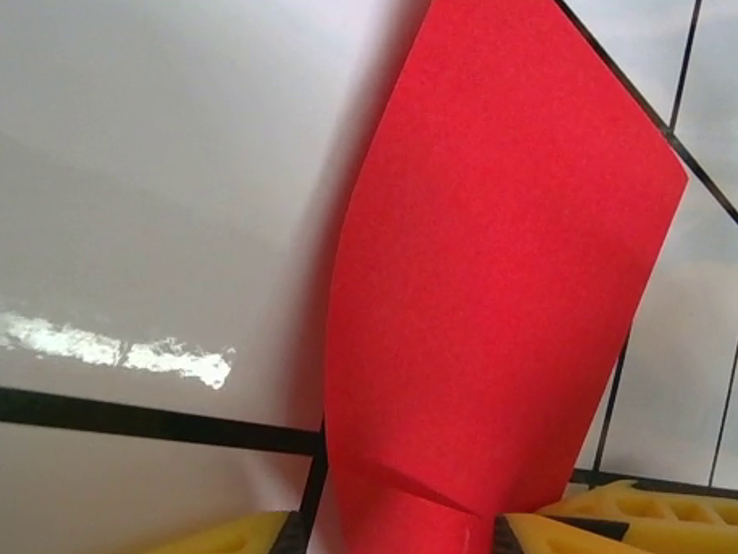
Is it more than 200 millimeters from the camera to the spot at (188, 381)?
no
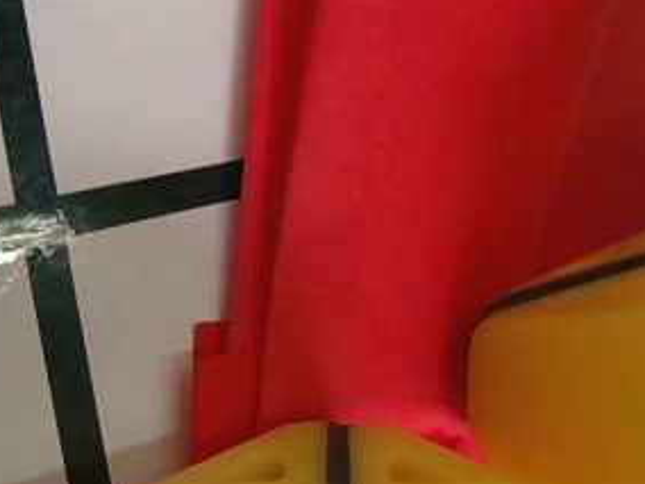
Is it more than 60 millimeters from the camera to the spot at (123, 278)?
yes
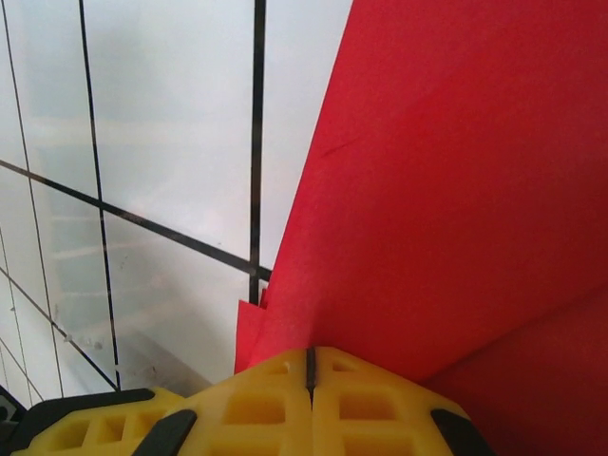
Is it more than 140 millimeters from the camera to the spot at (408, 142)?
no
